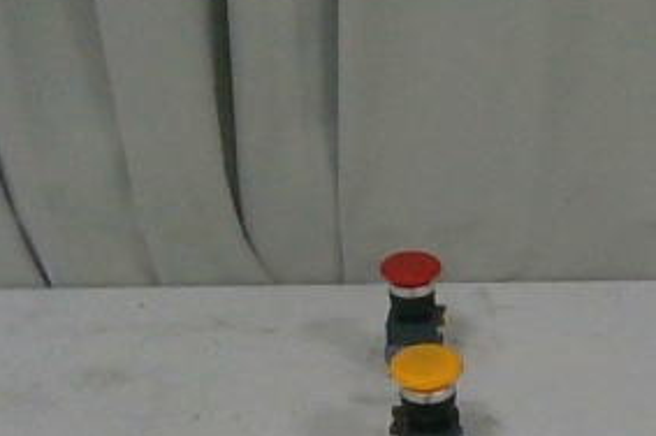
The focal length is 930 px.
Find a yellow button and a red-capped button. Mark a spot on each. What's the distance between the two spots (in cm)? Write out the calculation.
Yellow button: at (423, 369), depth ≈ 47.0 cm
Red-capped button: at (406, 270), depth ≈ 57.2 cm
Difference in the image plane ≈ 5.8 cm
Depth difference = 57.2 − 47.0 = 10.2 cm
Total distance = √(difference in the image plane² + depth difference²) = √(5.8² + 10.2²) = 11.7 cm
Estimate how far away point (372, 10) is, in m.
0.57
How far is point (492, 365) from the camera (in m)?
0.61
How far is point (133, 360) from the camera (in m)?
0.63
